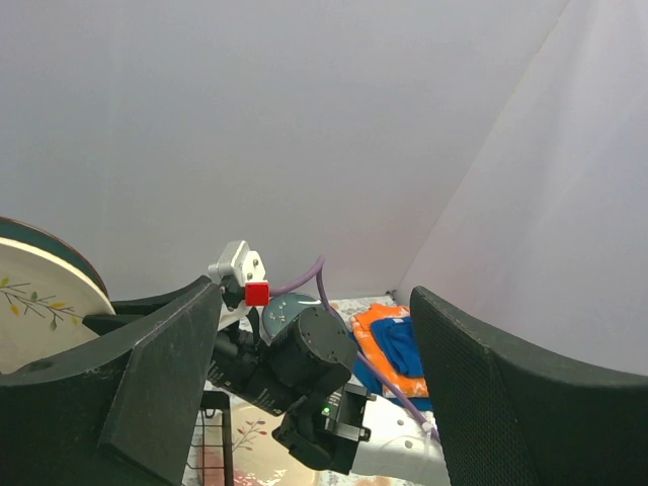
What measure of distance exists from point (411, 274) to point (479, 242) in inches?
10.07

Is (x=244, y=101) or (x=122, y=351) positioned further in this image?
(x=244, y=101)

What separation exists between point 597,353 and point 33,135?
1054mm

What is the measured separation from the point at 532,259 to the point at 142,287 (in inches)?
33.49

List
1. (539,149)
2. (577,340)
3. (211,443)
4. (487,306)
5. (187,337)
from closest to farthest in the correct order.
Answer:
(187,337) < (211,443) < (577,340) < (539,149) < (487,306)

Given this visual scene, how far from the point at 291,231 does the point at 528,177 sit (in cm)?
54.6

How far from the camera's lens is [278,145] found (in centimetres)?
76.8

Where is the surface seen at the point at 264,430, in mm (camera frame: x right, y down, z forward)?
(-92, 330, 707)

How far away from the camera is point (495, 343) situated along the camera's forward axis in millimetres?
89

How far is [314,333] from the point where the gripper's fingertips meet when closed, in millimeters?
206

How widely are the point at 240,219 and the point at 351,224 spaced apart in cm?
28.6

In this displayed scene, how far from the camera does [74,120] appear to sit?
23.79 inches

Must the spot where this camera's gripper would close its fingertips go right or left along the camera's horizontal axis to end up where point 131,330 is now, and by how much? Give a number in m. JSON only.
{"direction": "left", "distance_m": 0.044}

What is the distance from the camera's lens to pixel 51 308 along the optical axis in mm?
364

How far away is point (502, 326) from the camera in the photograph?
93.1 centimetres

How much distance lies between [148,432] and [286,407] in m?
0.314

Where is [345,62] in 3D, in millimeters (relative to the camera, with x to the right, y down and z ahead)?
(54, -332, 712)

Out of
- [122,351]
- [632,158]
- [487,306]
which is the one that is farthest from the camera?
[487,306]

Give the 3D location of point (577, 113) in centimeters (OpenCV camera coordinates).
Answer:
(52.8, -26.8, 79.2)

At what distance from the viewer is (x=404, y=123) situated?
33.48 inches

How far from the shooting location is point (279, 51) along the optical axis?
0.655 meters

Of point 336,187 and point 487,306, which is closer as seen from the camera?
point 336,187

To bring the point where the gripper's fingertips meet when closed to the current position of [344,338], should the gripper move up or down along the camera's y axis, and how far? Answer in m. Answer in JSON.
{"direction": "down", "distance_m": 0.066}

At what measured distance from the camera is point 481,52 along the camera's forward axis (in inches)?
32.02

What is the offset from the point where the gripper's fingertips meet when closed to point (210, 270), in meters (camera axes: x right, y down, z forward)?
(-0.083, 0.001, 0.166)

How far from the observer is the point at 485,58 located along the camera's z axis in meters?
0.826
